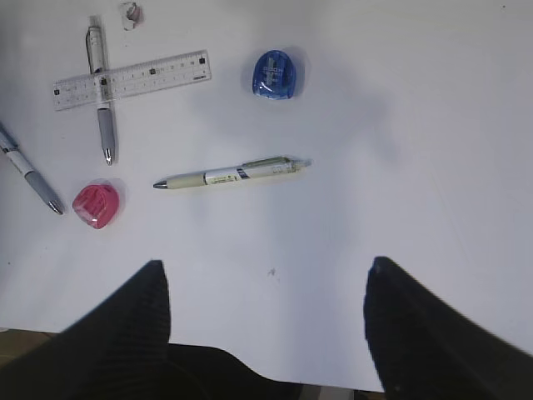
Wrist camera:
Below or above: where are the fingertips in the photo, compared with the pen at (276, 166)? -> below
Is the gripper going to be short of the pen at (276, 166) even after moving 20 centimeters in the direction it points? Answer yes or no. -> yes
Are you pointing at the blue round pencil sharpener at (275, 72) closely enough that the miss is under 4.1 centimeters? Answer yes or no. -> yes
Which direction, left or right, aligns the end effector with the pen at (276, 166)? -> right
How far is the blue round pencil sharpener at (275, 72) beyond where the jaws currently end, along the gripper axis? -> 262 millimeters
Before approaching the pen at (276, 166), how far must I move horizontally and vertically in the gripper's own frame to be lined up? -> 16 millimeters right / 62 millimeters down
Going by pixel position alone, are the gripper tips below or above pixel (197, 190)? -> below
